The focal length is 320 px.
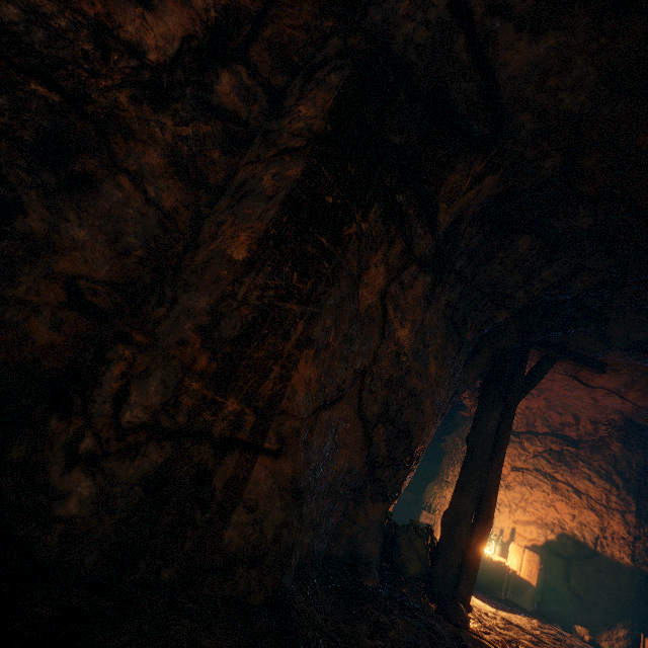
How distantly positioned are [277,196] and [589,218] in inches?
140

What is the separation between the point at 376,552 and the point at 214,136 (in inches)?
208

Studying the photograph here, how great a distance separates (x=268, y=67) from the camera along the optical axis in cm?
312

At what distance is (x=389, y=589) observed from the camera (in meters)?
3.90

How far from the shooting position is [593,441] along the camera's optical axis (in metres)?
7.86

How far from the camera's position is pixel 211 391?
2.11 m

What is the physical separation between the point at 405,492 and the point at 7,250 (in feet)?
33.6

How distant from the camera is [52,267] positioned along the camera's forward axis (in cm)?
261

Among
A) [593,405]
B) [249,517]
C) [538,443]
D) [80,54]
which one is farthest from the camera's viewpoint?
[538,443]

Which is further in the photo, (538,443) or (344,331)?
(538,443)

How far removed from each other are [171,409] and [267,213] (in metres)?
1.49

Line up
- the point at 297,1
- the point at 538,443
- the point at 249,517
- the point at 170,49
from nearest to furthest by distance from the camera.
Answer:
the point at 249,517, the point at 170,49, the point at 297,1, the point at 538,443

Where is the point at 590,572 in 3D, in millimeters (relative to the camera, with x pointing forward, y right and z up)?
(6957, 5729, -5337)

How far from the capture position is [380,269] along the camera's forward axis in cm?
317

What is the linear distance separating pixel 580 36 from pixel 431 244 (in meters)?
1.90

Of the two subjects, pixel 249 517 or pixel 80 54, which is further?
pixel 80 54

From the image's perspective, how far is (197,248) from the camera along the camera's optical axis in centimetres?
244

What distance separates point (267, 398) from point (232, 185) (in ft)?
6.07

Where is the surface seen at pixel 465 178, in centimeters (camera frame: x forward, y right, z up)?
(342, 149, 153)

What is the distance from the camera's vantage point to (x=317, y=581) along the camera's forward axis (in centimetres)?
273

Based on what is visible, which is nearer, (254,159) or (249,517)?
(249,517)

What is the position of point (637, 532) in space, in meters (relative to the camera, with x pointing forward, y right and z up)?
(6.85, 6.62, -4.40)

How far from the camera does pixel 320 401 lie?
2768 mm
